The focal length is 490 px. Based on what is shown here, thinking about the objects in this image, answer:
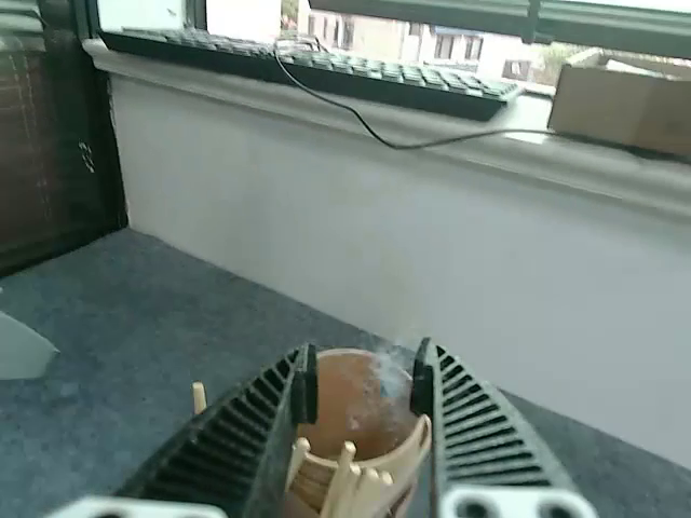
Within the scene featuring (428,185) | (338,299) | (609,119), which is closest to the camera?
(609,119)

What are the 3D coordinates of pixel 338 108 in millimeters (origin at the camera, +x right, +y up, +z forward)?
(-18, 141, 455)

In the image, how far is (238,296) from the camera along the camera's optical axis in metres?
0.61

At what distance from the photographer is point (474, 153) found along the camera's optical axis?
0.41 m

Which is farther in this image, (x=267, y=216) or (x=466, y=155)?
(x=267, y=216)

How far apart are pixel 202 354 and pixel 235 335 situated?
1.77 inches

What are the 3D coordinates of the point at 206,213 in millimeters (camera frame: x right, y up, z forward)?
(-199, 61, 641)

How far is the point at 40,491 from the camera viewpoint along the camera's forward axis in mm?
368

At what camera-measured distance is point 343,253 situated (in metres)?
0.55

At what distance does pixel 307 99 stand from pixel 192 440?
1.388ft

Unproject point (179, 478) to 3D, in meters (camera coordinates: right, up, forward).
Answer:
(-0.029, -0.036, 0.080)

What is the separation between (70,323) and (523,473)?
0.57 m

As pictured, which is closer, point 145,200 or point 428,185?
point 428,185

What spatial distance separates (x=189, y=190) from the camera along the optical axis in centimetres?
64.1

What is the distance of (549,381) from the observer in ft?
1.57

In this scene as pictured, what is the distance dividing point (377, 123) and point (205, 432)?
0.38m

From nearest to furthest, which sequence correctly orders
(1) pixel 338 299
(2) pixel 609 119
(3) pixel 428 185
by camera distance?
(2) pixel 609 119
(3) pixel 428 185
(1) pixel 338 299

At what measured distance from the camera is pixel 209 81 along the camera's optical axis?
53.0 centimetres

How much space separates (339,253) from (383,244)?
0.201 ft

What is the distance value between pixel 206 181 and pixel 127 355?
0.761 feet

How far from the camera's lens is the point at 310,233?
56.1 cm

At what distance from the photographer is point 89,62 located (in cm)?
61.2
